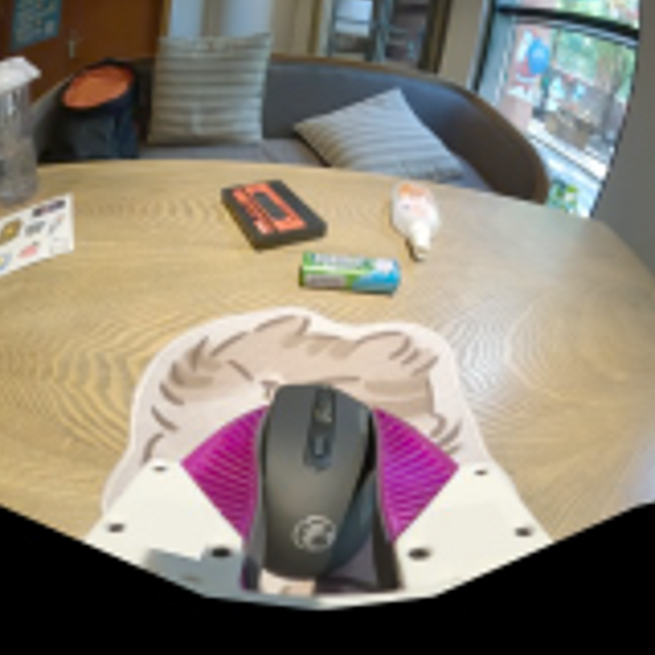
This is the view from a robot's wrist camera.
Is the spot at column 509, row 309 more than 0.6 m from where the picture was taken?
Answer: No
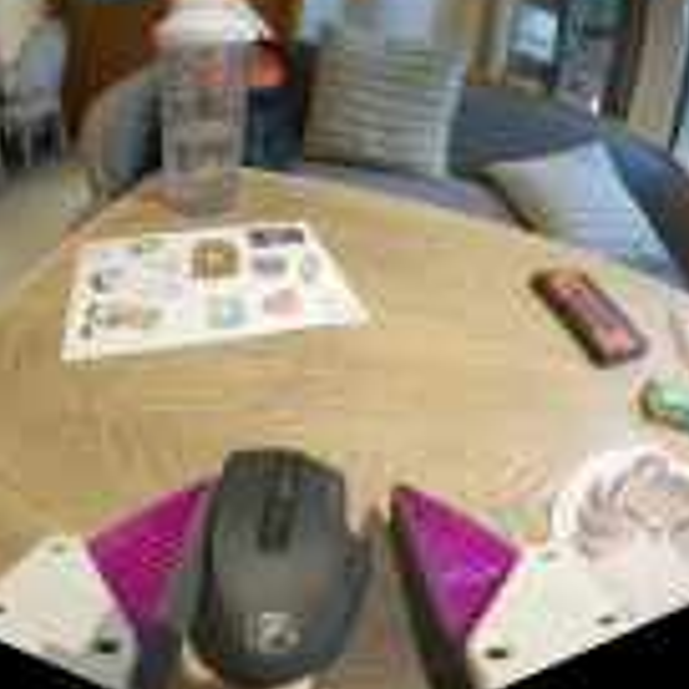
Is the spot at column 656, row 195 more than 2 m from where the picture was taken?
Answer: No
